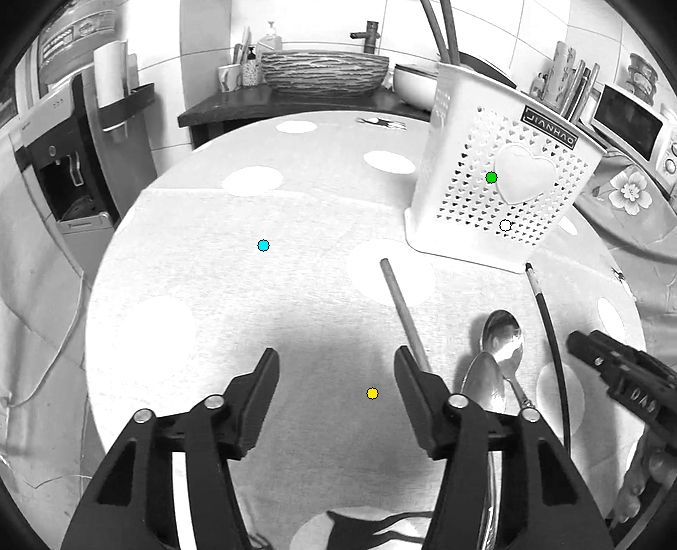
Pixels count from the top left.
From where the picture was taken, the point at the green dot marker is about 6.0 in away.
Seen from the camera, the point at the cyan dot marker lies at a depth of 8.2 in.
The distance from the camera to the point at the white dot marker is 7.1 in.
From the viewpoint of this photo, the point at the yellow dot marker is 5.6 in away.
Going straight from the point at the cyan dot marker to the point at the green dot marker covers 7.4 in.
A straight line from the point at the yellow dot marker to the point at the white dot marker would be 6.7 in long.
